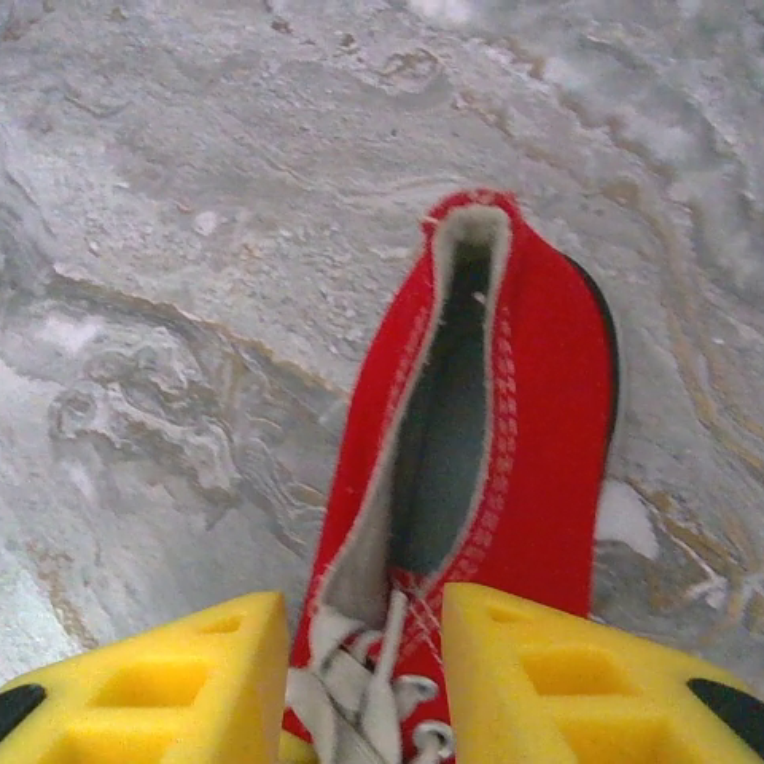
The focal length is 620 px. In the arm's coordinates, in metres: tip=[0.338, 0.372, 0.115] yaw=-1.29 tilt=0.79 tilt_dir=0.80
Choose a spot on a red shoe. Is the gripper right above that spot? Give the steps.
Red shoe: at (484, 413)
Where the gripper would land: (439, 594)
Error right in the picture ≈ 0.011 m
Error up in the picture ≈ 0.035 m
Picture right, in the arm's axes = (cos(yaw), sin(yaw)) = (cos(-1.29), sin(-1.29)) = (0.277, -0.961)
Picture up, in the arm's axes = (-sin(yaw), cos(yaw)) = (0.961, 0.277)
Move = error right × picture right + error up × picture up = 0.011 × (0.277, -0.961) + 0.035 × (0.961, 0.277) = (0.037, -0.001) m
Target = tip + move = (0.338, 0.372) + (0.037, -0.001) = (0.375, 0.371) m
Length of the move = √(0.037² + (-0.001)²) = 0.037 m
Lined up (within 0.02 m)? 0.037 ≥ 0.02, so no
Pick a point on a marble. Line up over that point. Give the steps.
Marble: at (134, 214)
Where the gripper would land: (439, 594)
Error right in the picture ≈ -0.146 m
Error up in the picture ≈ 0.143 m
Picture right, in the arm's axes = (cos(yaw), sin(yaw)) = (cos(-1.29), sin(-1.29)) = (0.277, -0.961)
Picture up, in the arm's axes = (-sin(yaw), cos(yaw)) = (0.961, 0.277)
Move = error right × picture right + error up × picture up = -0.146 × (0.277, -0.961) + 0.143 × (0.961, 0.277) = (0.097, 0.180) m
Target = tip + move = (0.338, 0.372) + (0.097, 0.180) = (0.435, 0.552) m
Length of the move = √(0.097² + 0.180²) = 0.204 m
Lined up to begin with (within 0.02 m)? 0.204 ≥ 0.02, so no
